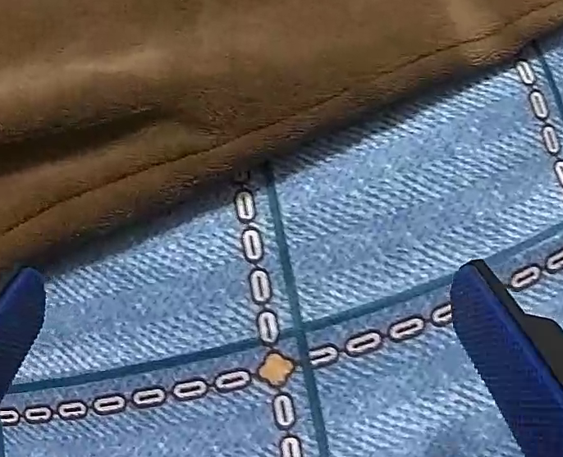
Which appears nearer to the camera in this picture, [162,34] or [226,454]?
[226,454]

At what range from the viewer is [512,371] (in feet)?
0.30

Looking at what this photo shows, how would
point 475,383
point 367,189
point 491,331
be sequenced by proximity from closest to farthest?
point 491,331
point 475,383
point 367,189

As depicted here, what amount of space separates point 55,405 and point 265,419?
8.4 centimetres

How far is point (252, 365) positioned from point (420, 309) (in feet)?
0.21

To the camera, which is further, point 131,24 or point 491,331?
point 131,24

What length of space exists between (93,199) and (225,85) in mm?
69

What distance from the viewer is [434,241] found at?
0.19 metres

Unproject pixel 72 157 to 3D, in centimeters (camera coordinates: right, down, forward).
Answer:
(-8.5, -2.7, 19.1)

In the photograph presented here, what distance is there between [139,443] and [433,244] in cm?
13.4

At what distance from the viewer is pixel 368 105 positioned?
0.19m

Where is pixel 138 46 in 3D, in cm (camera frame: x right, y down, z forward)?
(-6.1, -7.6, 19.7)

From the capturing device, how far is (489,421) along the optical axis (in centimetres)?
16.4

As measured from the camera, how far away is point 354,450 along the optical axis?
168 millimetres

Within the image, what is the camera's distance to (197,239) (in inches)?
7.66

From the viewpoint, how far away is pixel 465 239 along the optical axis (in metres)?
0.18

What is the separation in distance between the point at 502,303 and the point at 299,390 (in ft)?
0.31

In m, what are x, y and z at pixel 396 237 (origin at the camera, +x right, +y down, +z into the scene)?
(0.043, 0.004, 0.188)

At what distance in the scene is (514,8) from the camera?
194 millimetres

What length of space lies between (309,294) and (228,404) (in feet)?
0.17

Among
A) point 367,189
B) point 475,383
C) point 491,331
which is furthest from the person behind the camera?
point 367,189

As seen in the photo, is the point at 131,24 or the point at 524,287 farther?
the point at 131,24

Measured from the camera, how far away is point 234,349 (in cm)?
18.3
